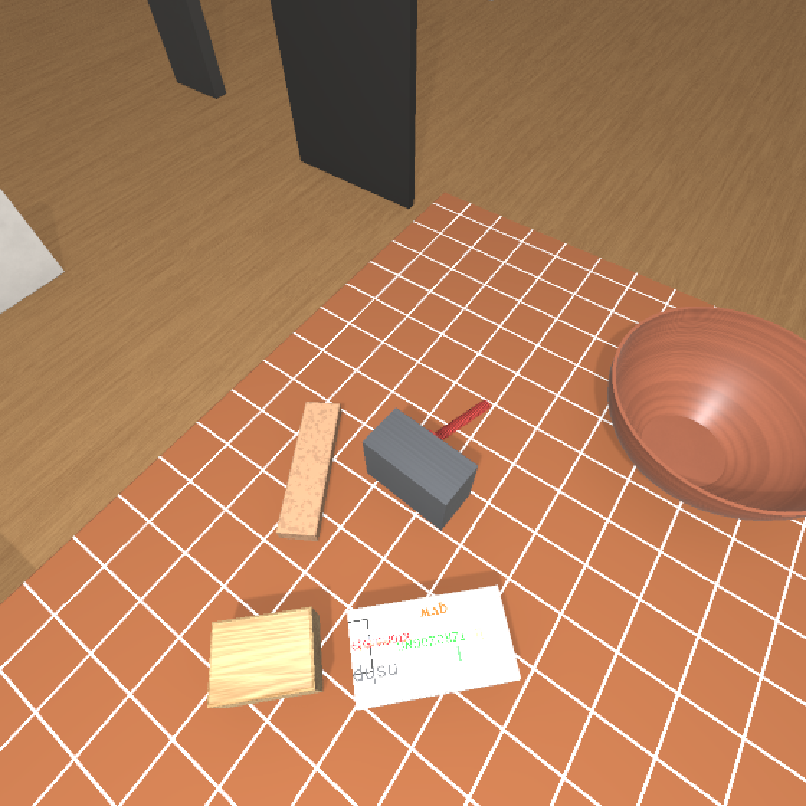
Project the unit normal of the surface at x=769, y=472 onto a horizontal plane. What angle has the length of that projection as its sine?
Approx. 48°
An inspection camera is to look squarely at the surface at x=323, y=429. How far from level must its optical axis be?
Approx. 90°
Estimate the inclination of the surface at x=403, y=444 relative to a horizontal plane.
Approx. 0°
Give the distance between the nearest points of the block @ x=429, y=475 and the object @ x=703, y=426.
Approx. 8 cm
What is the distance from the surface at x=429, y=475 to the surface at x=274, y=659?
Approx. 12 cm
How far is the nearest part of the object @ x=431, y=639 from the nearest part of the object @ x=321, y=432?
Approx. 5 cm
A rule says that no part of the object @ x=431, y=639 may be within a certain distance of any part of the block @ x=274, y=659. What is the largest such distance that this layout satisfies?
Approx. 2 cm
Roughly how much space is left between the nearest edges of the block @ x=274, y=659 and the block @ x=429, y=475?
Approx. 8 cm
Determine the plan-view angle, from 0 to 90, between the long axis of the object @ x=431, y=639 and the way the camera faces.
Approx. 81°
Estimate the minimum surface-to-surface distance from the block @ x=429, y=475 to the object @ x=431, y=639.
Approx. 4 cm
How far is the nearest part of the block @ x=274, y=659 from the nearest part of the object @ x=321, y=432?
Approx. 4 cm
